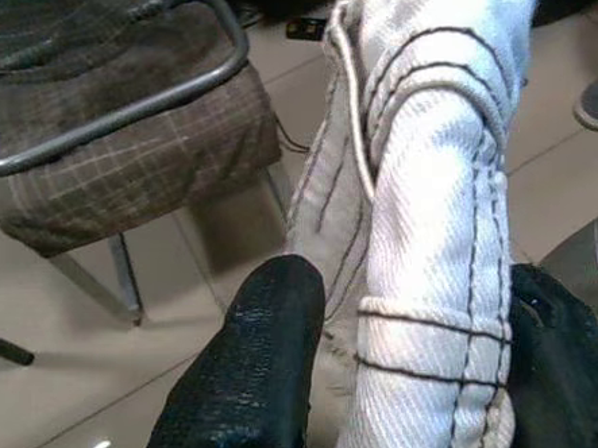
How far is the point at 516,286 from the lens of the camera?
0.08 meters

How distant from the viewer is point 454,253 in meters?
0.07

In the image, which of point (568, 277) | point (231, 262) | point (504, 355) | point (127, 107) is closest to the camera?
point (504, 355)

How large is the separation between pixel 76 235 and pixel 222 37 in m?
0.36

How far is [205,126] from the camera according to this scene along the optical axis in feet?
2.55

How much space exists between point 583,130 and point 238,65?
74.6 cm

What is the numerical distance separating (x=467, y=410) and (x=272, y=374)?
0.087ft

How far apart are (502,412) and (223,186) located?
0.80 m

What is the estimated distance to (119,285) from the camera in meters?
1.09

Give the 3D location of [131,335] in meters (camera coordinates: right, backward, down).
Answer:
(-0.309, -1.040, 0.209)

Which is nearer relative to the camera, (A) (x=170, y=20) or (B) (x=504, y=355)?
(B) (x=504, y=355)

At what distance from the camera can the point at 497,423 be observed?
6.9cm

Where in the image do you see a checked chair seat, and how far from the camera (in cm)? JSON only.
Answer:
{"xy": [119, 139], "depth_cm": 77.9}

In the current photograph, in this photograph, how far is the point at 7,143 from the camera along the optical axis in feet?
2.65

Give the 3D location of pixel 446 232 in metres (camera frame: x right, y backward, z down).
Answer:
(0.021, -0.075, 0.001)

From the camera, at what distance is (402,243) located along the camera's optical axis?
0.250 feet

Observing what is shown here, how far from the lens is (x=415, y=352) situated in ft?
0.23

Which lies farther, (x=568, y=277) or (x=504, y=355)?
(x=568, y=277)
